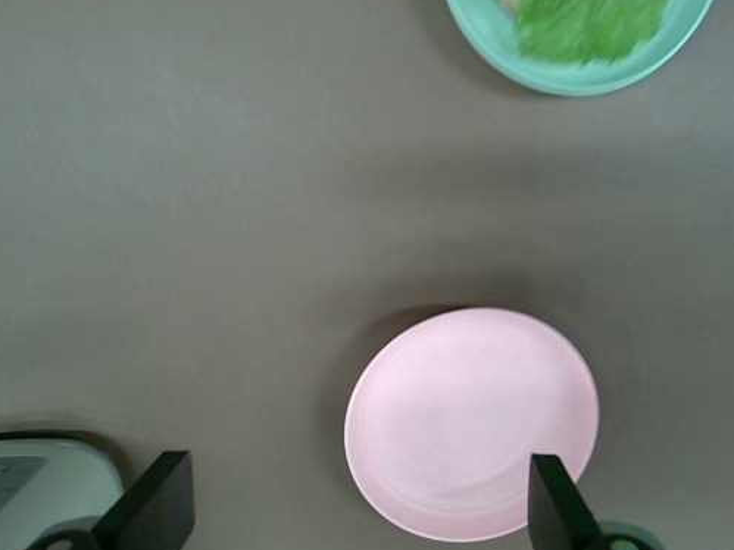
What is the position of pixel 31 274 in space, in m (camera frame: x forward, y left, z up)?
(0.419, 0.240, 0.001)

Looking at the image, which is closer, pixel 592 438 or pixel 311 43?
pixel 311 43

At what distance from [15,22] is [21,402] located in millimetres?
270

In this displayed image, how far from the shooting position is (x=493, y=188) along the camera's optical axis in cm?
41.9

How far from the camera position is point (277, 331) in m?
0.44

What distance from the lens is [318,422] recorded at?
45.5 centimetres

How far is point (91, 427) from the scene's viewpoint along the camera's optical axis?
0.45 meters

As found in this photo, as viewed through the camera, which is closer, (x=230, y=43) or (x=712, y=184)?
(x=230, y=43)

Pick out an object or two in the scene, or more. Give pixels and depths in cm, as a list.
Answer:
- pink plate (471,422): 45.7 cm

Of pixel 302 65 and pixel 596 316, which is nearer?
pixel 302 65

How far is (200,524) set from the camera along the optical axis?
47.1 centimetres

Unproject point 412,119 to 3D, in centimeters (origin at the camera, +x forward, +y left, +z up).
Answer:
(40.5, -3.3, 11.1)

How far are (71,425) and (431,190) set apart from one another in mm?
328

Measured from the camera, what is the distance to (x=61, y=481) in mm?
399

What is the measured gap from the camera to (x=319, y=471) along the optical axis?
1.527 feet

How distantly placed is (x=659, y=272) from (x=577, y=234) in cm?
7.7

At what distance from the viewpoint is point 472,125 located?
1.337ft

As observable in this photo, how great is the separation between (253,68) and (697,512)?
20.54 inches
